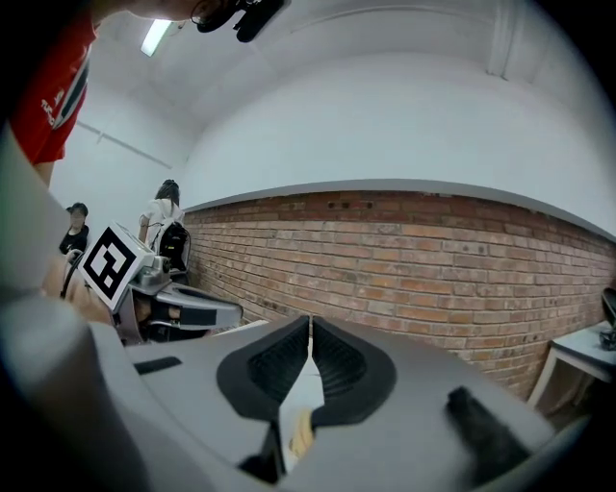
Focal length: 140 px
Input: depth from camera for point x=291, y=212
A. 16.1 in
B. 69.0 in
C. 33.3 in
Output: C
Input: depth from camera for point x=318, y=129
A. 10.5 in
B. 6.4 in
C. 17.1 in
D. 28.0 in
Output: D
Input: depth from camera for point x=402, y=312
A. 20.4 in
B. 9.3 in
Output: A
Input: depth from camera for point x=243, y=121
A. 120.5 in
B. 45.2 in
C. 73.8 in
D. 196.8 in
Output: B
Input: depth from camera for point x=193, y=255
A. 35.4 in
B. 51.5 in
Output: B
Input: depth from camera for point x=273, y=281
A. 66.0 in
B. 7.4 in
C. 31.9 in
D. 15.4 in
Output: C
